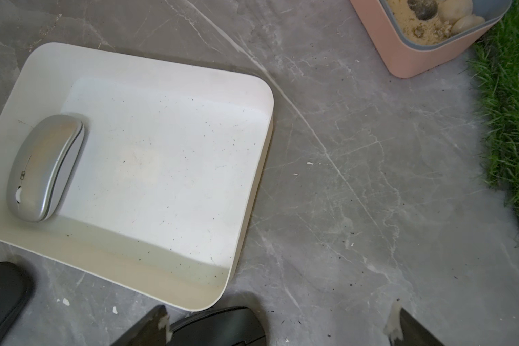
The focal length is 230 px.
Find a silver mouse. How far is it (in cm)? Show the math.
Location: (46, 156)
Edges: (16, 155), (68, 176)
Size in pixels = sqrt((68 - 16)^2 + (176 - 155)^2) = 56 px
Actual size: about 5.8 cm
Depth = focal length * actual size / size in pixels = 230 * 5.8 / 56 = 23.8 cm
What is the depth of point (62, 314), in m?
0.23
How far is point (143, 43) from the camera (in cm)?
28.2
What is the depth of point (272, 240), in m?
0.22
